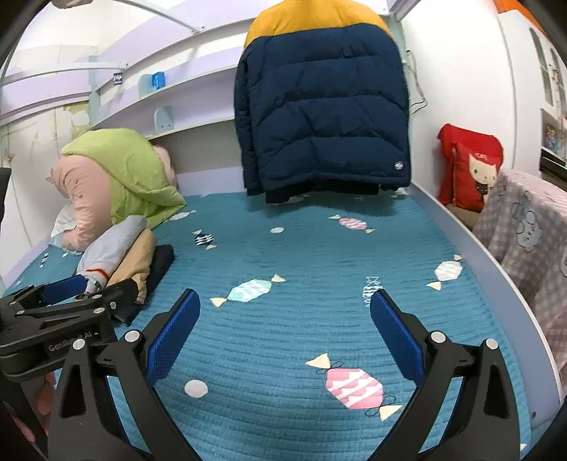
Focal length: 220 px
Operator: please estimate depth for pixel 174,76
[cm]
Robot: 82.3 centimetres
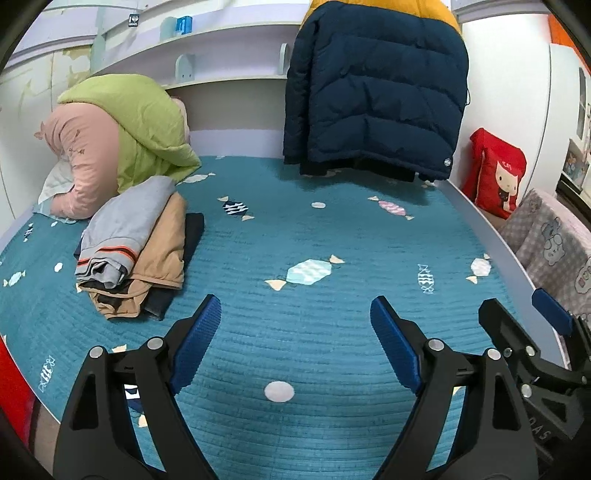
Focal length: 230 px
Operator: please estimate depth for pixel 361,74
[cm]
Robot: 50.3 centimetres
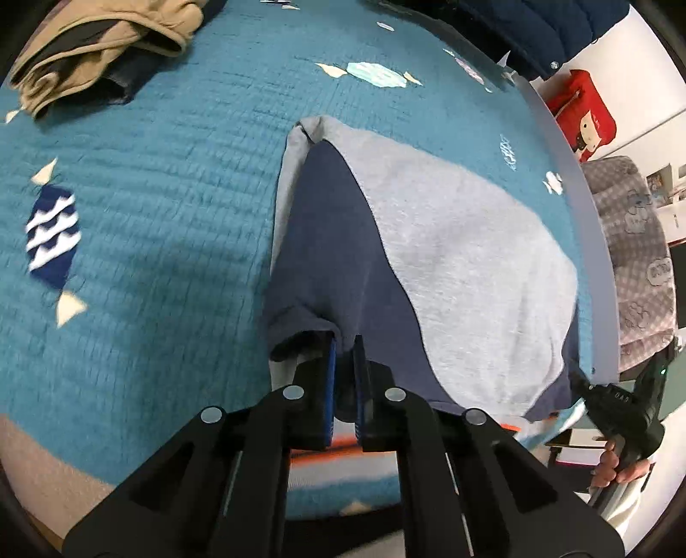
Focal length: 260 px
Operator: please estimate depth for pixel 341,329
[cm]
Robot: 14.6 centimetres
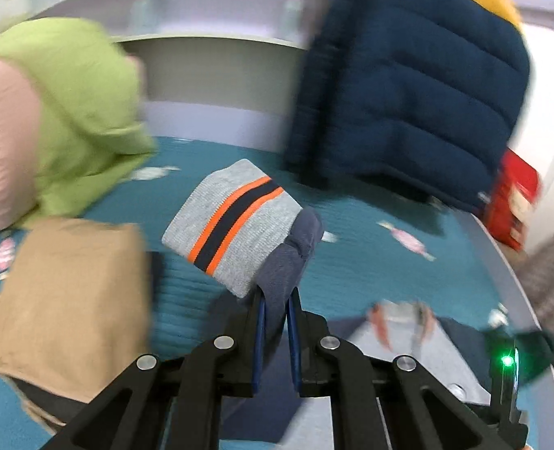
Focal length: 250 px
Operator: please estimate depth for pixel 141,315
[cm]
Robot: 26.1 centimetres
